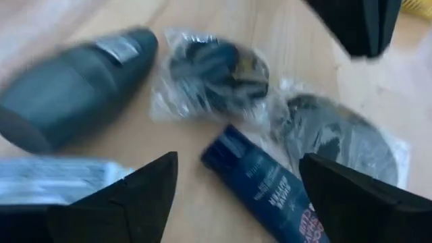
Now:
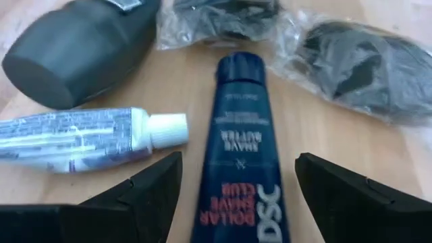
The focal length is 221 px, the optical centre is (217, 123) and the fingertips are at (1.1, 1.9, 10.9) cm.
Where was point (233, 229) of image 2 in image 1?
out of view
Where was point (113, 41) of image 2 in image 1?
[101, 92]
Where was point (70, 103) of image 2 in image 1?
[47, 149]
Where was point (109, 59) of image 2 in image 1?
[94, 107]
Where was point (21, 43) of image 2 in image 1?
[8, 95]
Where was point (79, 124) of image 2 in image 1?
[52, 175]
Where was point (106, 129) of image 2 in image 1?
[79, 182]
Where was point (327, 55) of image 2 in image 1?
[299, 131]
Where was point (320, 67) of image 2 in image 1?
[291, 141]
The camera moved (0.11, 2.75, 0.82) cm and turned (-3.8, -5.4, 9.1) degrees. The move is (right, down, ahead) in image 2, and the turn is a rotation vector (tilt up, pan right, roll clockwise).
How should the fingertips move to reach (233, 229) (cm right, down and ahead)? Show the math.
In image 1: out of view, so can't triangulate
Estimated depth ≈ 9.0 cm
Right of the camera = (x - centre x) · depth / focal length = (233 - 217) · 9.0 / 221 = 0.7 cm
Down from the camera = (y - centre y) · depth / focal length = (229 - 123) · 9.0 / 221 = 4.3 cm
From the fingertips = (right, down, depth) - fingertips = (0.7, 4.3, 9.0) - (1.1, 1.9, 10.9) = (-0.4, 2.4, -1.9) cm
Would the fingertips close on that exact spot? maybe
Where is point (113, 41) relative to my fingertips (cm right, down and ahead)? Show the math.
In image 1: (101, 92)
Lens distortion: small
Without the rotation = (101, 92) rotated by (3.8, 5.4, -9.1) degrees = (121, 95)
Shift in y = 95 - 41 = 54 px
Pixels from centre = 95 - 123 = -28 px
Depth = (focal length · move down - pixels from centre · move ahead) / shift = (221 · 2.75 - (-28) · 0.82) / 54 = (607.75 - (-22.96)) / 54 = 630.71 / 54 = 11.7 cm
Right of the camera = (x - centre x) · depth / focal length = (113 - 217) · 11.7 / 221 = -5.5 cm
Down from the camera = (y - centre y) · depth / focal length = (41 - 123) · 11.7 / 221 = -4.3 cm
From the fingertips = (right, down, depth) - fingertips = (-5.5, -4.3, 11.7) - (1.1, 1.9, 10.9) = (-6.6, -6.2, 0.8) cm
Would the fingertips close on that exact spot? no
